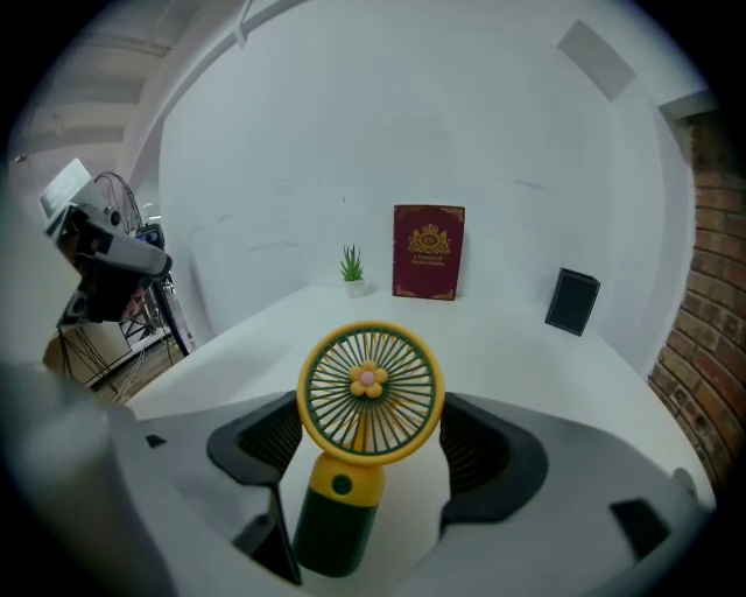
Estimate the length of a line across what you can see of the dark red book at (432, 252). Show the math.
Actual size ≈ 15.2 cm
Opposite edges: (394, 252), (461, 253)
Size in the image = √((461 - 394)² + (253 - 252)²) = 67 px
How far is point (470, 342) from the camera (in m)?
0.26
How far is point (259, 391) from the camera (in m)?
0.18
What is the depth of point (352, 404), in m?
0.09
